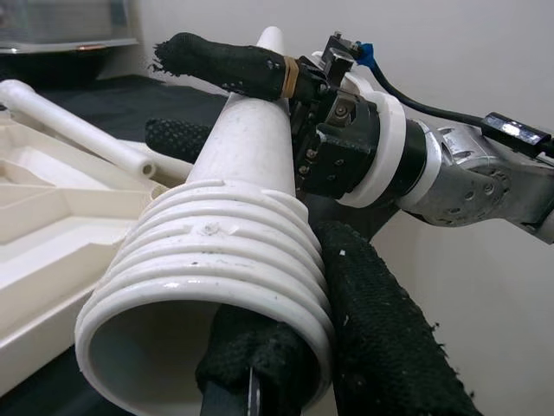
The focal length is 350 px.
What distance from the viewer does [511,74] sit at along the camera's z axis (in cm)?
52.5

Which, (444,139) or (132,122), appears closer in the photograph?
(444,139)

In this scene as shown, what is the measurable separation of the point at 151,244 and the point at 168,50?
0.368 ft

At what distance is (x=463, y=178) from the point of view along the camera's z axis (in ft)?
0.649

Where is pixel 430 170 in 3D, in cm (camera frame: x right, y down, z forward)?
(8.2, -2.1, 19.1)

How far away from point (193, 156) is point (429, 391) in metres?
0.170

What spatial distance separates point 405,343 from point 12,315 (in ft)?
0.815

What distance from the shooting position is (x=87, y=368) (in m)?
0.069

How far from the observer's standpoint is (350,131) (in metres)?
0.178

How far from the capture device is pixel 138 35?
2.963 ft

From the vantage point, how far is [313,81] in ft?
0.545

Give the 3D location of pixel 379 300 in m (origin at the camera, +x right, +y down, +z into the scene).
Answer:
(0.018, 0.016, 0.063)

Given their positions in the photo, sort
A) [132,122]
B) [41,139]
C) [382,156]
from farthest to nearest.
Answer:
[132,122]
[41,139]
[382,156]

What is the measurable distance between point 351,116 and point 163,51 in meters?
0.093

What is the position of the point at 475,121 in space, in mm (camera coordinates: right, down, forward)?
(118, -53, 213)

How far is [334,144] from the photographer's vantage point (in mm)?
173

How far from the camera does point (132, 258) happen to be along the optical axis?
0.063 metres

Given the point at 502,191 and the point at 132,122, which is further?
the point at 132,122

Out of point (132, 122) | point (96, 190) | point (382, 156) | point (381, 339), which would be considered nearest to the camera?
point (381, 339)

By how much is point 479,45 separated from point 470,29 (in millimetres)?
28

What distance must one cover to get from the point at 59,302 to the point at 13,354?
0.134 ft

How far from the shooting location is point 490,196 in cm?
21.1

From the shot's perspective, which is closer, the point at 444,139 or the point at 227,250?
the point at 227,250
